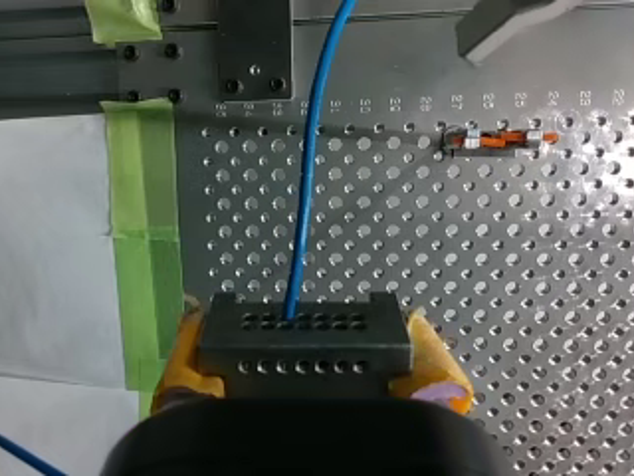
Is the black connector block at pixel (304, 328) more than 0.22 m from where the picture was taken? Answer: No
Where along the depth axis is the spot at (181, 102), counting from the camera? [m] Answer: 0.418 m or so.
Distance of the spot at (496, 346) from the lens? [m] Answer: 0.423 m.
